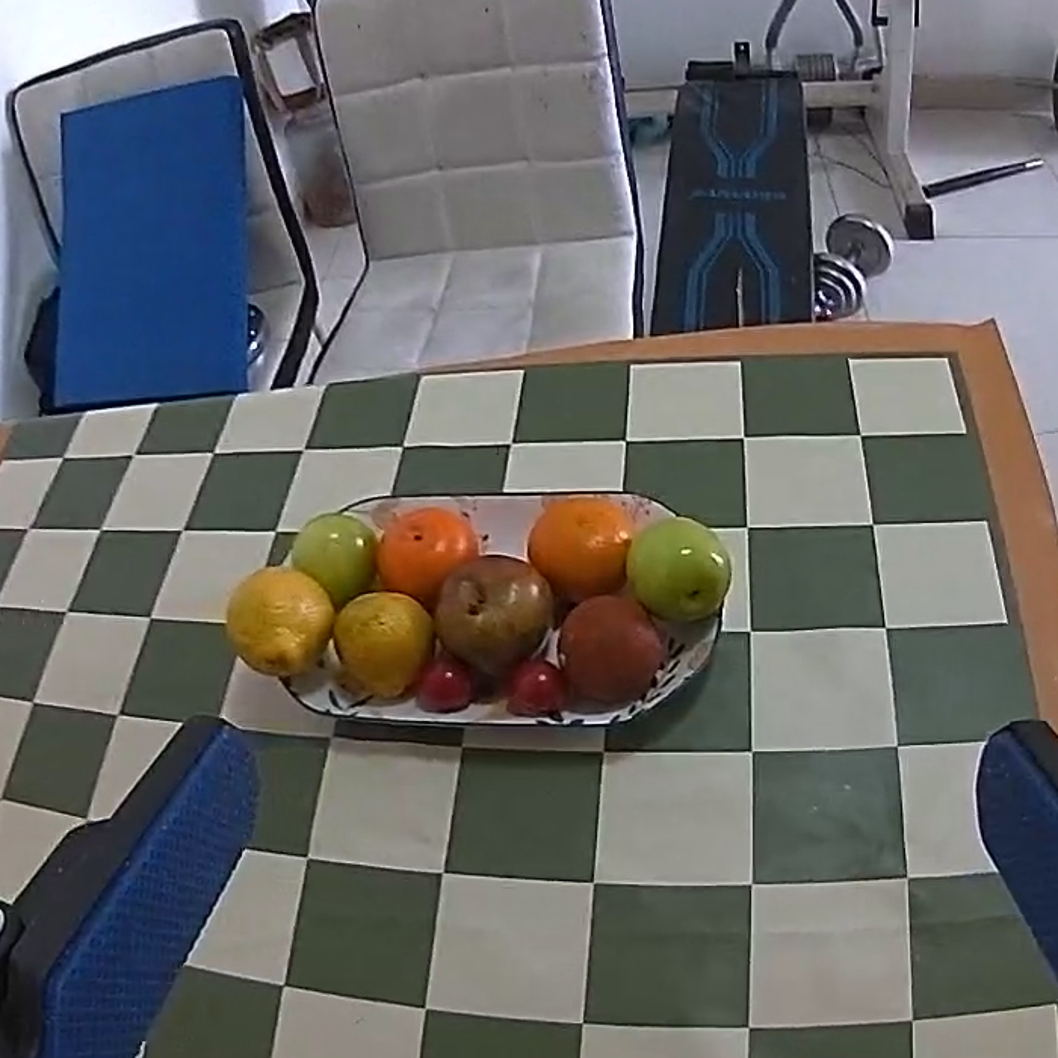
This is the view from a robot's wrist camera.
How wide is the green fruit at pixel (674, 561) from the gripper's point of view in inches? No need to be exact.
2in
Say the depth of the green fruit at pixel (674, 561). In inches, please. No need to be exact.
19in
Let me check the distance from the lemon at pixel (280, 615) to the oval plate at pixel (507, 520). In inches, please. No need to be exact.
6in
